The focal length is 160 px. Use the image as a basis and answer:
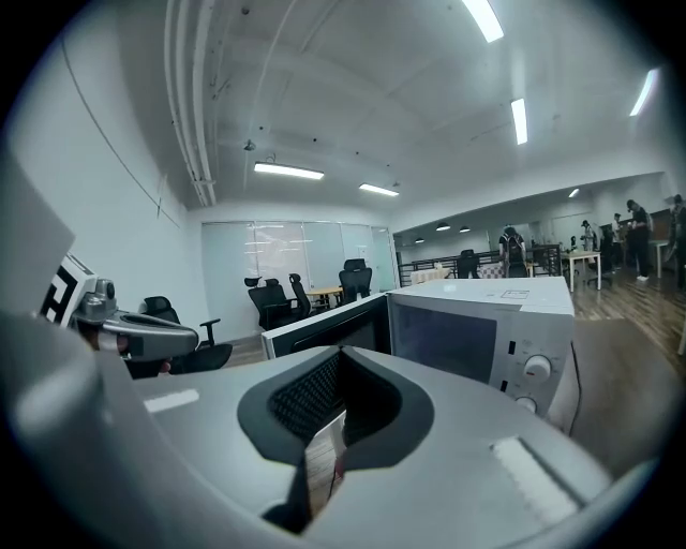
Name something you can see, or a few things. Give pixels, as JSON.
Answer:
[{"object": "control knobs", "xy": [538, 367]}]

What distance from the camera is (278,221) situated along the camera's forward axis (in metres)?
3.475

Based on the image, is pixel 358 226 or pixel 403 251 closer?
pixel 358 226

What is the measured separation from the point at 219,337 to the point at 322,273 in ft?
8.732

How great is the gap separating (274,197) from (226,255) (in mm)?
1690

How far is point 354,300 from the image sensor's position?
249.4 cm

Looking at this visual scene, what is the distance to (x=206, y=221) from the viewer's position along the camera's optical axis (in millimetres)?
2644

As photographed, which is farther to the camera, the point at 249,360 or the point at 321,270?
the point at 321,270

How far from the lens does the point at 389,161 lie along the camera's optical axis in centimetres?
359.3

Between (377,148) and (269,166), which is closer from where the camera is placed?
(269,166)

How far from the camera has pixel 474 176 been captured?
3065 mm

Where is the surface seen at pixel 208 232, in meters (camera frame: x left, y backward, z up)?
(2.723, -2.686, 0.765)

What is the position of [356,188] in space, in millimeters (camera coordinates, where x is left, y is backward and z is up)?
(-396, -4616, 2484)

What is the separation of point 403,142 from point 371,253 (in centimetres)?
310.1

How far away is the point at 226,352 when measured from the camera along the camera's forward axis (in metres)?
1.282

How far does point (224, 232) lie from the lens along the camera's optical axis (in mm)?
2864

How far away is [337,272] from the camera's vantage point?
13.802ft

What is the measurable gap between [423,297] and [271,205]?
387.2cm
